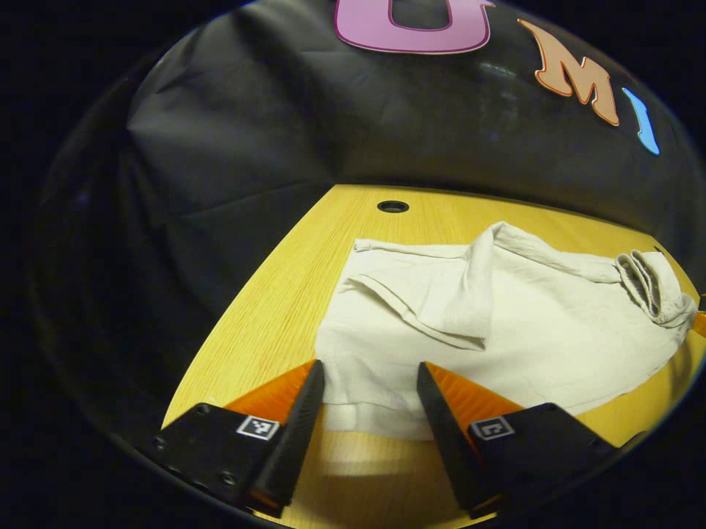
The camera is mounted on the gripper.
From this vantage point, how far off is the point at x=194, y=159?
A) 353 millimetres
B) 95 millimetres
C) 183 millimetres
A
Compute the norm of the vector from the point at x=378, y=409 to the point at x=482, y=296.
A) 285 millimetres
B) 27 millimetres
C) 59 millimetres
D) 130 millimetres
D
How much distance lies between the point at x=460, y=201 and the point at x=353, y=301, point to point?
A) 780 millimetres
B) 162 millimetres
C) 356 millimetres
D) 1711 millimetres
C
Estimate the depth separation of the point at x=474, y=171 relative to the point at x=378, y=409.
A) 447 millimetres
B) 291 millimetres
B
